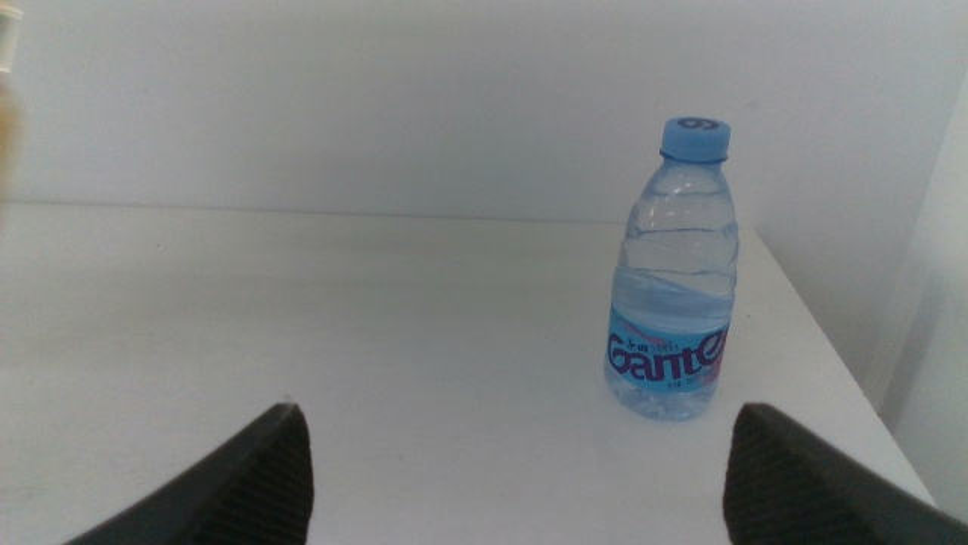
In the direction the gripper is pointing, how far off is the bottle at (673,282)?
Something like 23 centimetres.
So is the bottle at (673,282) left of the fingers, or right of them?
Right, that's it.
